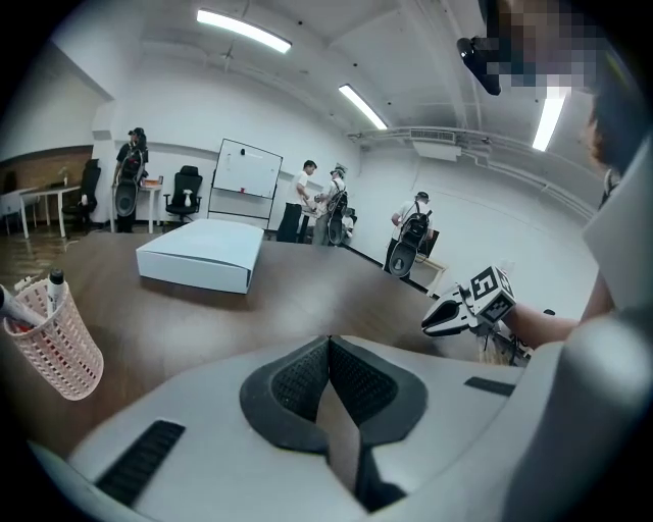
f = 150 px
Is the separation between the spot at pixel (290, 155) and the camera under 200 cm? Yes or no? no
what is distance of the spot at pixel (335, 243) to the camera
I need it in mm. about 2856 mm
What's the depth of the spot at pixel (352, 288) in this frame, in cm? about 47.5 cm
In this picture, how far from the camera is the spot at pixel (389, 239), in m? about 3.817 m
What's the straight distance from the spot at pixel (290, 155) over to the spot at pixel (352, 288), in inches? about 140.2 in
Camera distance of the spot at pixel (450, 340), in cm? about 33.2 cm
